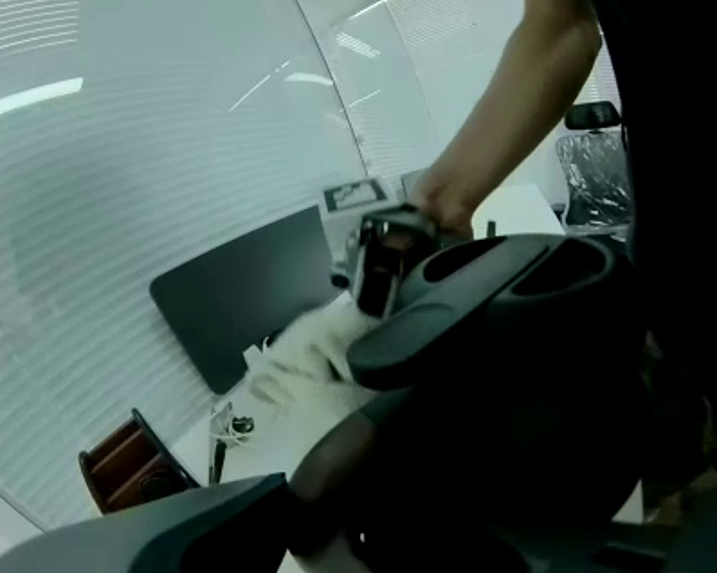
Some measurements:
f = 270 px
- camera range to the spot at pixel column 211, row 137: 0.497 metres
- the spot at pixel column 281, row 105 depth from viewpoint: 0.660 metres
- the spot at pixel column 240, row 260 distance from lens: 0.484 metres
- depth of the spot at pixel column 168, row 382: 0.382 metres
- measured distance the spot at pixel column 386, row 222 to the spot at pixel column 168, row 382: 0.442 metres
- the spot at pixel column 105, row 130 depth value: 0.327 metres
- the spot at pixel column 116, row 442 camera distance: 0.227 metres
